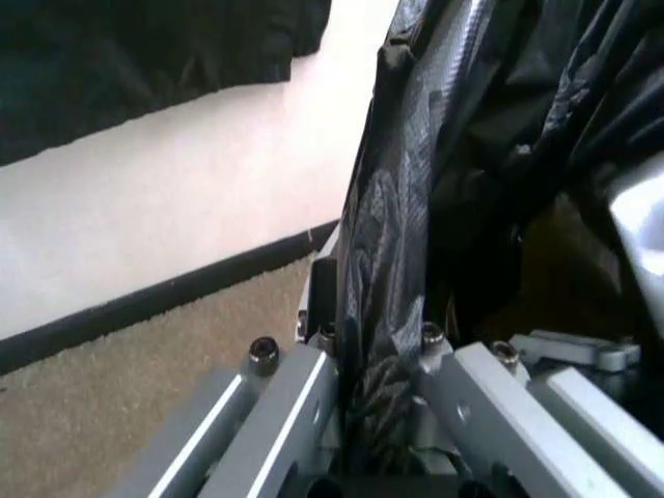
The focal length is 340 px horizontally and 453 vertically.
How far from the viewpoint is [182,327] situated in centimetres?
53.6

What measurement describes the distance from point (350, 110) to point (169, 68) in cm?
27.3

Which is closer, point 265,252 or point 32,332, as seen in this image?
point 32,332

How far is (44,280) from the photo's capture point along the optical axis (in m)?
0.401

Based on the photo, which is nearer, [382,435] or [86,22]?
[382,435]

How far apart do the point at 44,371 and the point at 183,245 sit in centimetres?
22.7

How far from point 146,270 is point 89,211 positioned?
11.6cm

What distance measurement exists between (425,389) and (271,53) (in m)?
0.313

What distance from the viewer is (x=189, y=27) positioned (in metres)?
0.259

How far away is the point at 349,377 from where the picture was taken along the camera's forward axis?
0.313 feet

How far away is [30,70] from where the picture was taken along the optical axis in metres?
0.204

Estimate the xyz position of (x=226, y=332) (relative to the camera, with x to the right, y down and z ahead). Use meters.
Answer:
(-0.169, 0.100, 0.549)

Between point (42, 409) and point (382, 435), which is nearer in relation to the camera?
point (382, 435)

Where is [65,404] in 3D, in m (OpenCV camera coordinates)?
(-0.357, 0.154, 0.449)

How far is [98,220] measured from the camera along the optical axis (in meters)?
0.389

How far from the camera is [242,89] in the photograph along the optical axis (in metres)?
0.382

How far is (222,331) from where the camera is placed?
54.8cm

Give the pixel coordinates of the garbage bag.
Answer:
[415,209]
